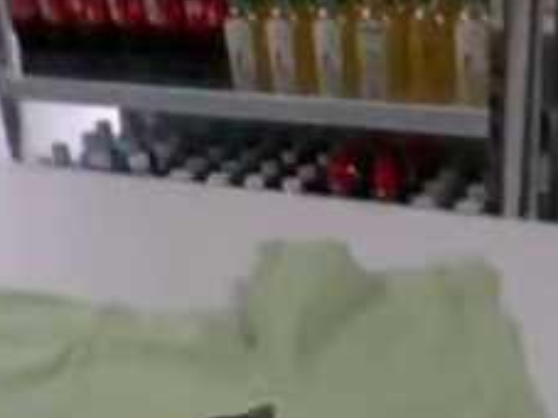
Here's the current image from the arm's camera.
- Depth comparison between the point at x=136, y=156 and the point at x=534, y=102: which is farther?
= point at x=136, y=156
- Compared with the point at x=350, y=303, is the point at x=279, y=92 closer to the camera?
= no
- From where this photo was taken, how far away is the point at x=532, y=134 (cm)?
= 101.5
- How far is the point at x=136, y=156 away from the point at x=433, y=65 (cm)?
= 56.1
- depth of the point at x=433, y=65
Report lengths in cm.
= 113.5
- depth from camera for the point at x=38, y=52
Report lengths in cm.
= 147.5
